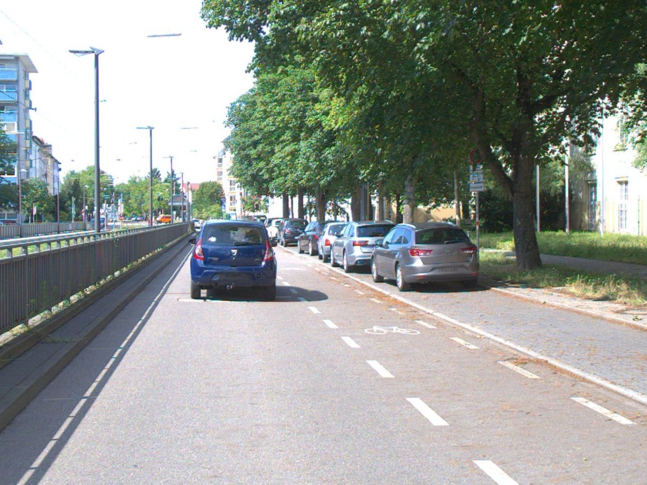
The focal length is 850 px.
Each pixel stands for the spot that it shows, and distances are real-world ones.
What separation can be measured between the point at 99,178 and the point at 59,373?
9.11 m

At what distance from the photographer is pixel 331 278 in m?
22.8

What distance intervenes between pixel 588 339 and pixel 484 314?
321cm

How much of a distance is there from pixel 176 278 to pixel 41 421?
598 inches

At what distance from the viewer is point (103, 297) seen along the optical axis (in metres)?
15.0

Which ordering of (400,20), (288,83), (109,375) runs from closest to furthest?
(109,375), (400,20), (288,83)

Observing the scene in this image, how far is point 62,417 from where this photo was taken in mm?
6643

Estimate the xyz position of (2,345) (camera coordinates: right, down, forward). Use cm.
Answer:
(-322, 99, 836)

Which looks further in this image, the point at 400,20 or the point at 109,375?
the point at 400,20

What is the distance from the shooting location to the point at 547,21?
608 inches

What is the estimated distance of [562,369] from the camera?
9.24 meters

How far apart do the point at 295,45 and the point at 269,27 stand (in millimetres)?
1253

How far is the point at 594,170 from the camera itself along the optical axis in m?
58.1

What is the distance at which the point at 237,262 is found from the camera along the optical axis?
15.8m

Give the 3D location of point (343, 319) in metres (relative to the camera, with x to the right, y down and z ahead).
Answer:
(0.31, 1.16, 13.48)

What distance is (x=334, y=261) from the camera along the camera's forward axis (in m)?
28.2

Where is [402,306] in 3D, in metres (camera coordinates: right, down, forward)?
(1.45, 1.12, 15.79)

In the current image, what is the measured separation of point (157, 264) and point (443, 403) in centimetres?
1895

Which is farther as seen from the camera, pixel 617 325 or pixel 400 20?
pixel 400 20

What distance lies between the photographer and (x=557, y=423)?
22.1 ft

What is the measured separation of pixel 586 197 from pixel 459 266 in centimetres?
4377

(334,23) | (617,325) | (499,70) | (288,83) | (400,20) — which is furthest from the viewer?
(288,83)
